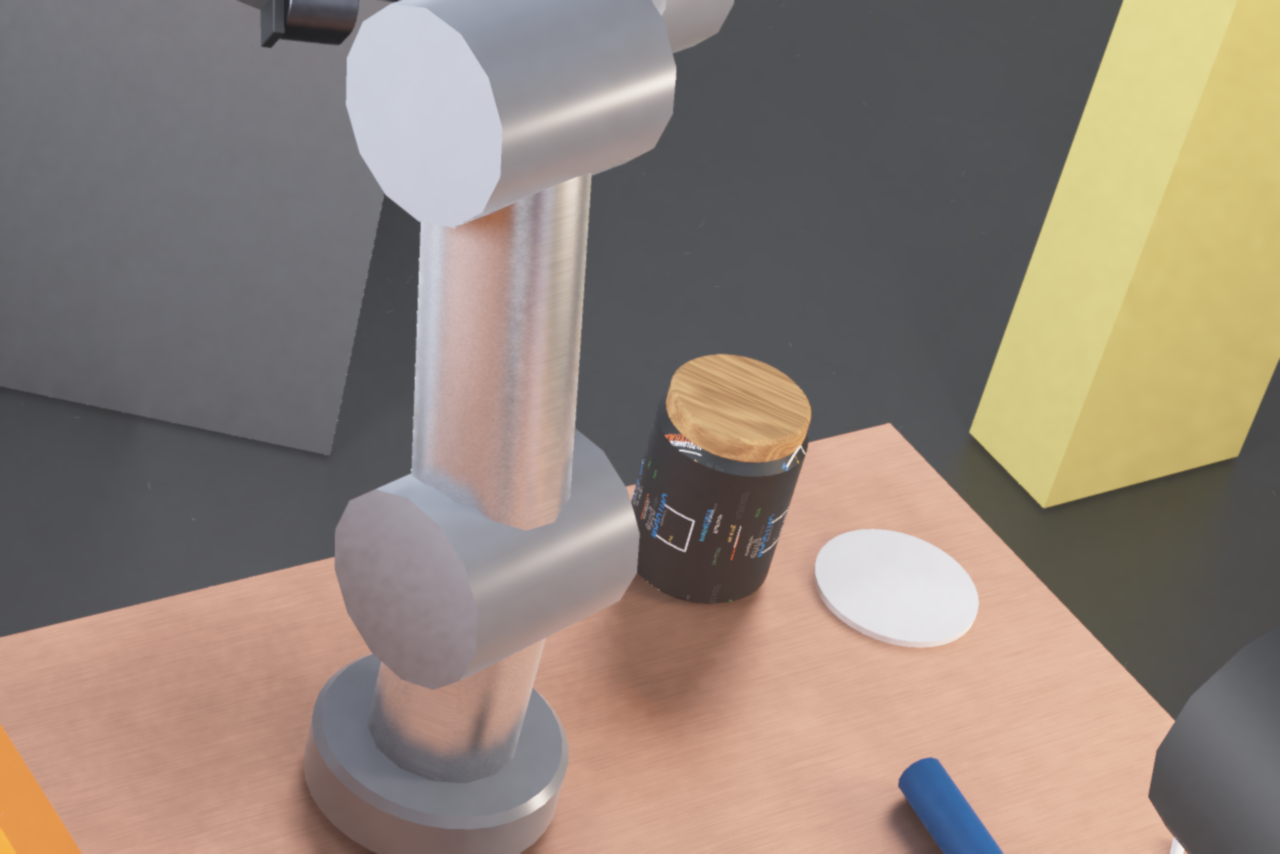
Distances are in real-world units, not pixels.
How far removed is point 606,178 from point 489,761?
1.740 m

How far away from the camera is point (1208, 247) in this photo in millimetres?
2812

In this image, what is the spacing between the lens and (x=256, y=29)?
252.0 centimetres

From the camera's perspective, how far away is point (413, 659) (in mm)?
1455

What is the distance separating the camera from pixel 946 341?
3115 millimetres

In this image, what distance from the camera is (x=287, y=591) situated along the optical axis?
165.0 centimetres

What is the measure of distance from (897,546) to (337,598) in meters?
0.324

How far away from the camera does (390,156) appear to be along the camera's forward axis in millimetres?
1354

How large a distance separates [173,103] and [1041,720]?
44.10 inches

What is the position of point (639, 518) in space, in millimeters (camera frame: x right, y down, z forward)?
(0, 48, 1702)

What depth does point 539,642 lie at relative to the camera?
1488mm

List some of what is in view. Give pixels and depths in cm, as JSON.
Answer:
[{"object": "coaster", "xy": [895, 588], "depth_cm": 175.4}]

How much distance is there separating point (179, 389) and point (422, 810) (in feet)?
4.223

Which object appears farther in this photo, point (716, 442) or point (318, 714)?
point (716, 442)

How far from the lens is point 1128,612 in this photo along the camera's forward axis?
2844 mm

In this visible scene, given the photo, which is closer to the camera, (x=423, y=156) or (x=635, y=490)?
(x=423, y=156)

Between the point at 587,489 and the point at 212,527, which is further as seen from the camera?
the point at 212,527

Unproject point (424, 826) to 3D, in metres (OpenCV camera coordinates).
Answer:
(-0.100, 0.185, 1.496)
